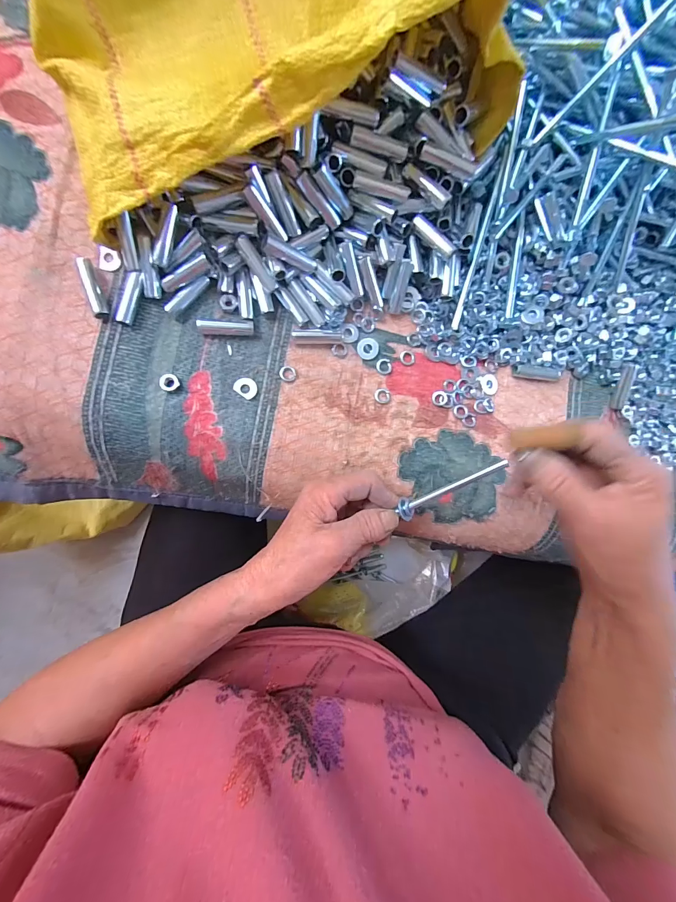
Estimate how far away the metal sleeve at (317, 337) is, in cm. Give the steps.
Opposite edges: (291, 336), (342, 338)
Real span ~ 4.3 cm
Span in pixels = sqrt((342 - 291)**2 + (338 - 336)**2) = 51 px
Focal length ~ 350 px
Distance from the camera = focal length * real span / span in pixels = 350 * 4.3 / 51 = 29.5 cm
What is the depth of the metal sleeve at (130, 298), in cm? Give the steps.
Opposite edges: (136, 271), (121, 324)
Real span ~ 4.2 cm
Span in pixels = sqrt((136 - 121)**2 + (324 - 271)**2) = 55 px
Distance from the camera = focal length * real span / span in pixels = 350 * 4.2 / 55 = 26.7 cm
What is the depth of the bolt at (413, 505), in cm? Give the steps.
Opposite edges: (398, 517), (505, 459)
Real span ~ 8.7 cm
Span in pixels = sqrt((505 - 398)**2 + (517 - 459)**2) = 122 px
Distance from the camera = focal length * real span / span in pixels = 350 * 8.7 / 122 = 25.0 cm
